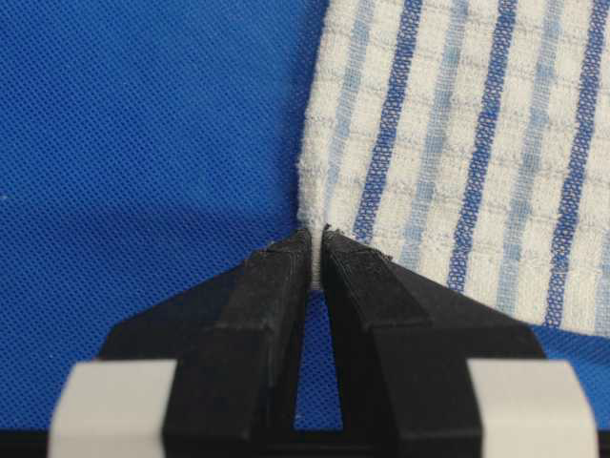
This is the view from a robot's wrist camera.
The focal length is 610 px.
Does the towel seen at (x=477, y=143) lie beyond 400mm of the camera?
No
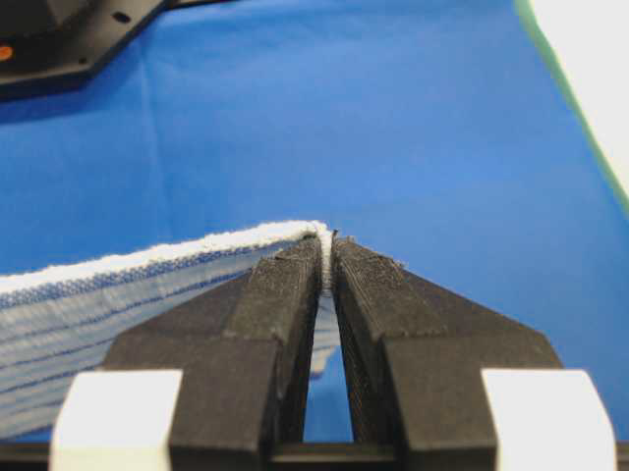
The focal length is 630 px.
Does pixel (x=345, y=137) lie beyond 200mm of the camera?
Yes
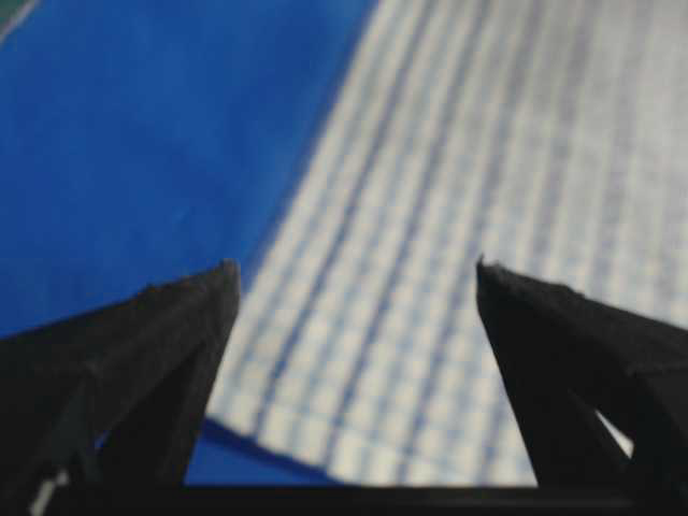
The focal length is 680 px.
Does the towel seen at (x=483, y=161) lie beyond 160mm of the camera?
Yes
